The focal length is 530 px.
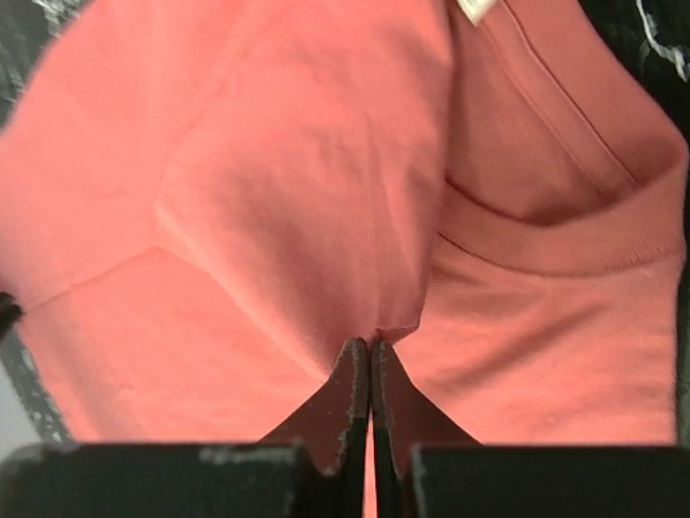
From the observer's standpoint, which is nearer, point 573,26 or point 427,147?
point 573,26

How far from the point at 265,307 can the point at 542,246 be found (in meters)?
0.118

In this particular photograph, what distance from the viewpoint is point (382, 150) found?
0.672 ft

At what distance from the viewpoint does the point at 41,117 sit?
1.229 feet

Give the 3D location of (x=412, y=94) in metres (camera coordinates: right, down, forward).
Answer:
(0.025, -0.060, 0.195)

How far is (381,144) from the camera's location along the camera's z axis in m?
0.205

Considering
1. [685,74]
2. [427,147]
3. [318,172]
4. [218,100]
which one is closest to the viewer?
[685,74]

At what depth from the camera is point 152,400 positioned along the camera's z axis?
0.437 meters

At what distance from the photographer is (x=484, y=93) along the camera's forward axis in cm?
18.4

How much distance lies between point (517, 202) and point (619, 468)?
0.543 ft

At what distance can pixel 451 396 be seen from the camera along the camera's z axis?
0.231 metres

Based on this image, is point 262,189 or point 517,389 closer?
point 517,389

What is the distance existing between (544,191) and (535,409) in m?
0.088

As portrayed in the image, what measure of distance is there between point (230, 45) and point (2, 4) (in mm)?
242

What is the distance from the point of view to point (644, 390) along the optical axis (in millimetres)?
175

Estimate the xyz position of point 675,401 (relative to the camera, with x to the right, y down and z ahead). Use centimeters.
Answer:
(11.5, 4.9, 17.2)

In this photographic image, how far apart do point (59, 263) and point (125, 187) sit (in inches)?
5.90

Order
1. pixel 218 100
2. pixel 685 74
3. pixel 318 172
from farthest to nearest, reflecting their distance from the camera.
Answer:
1. pixel 218 100
2. pixel 318 172
3. pixel 685 74

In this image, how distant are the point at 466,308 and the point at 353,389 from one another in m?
0.117

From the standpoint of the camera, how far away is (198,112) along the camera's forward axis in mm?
276

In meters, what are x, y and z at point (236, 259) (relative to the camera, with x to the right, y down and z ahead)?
(-0.049, 0.000, 0.243)

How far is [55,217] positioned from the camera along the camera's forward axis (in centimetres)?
42.7

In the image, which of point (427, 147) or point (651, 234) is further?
point (427, 147)
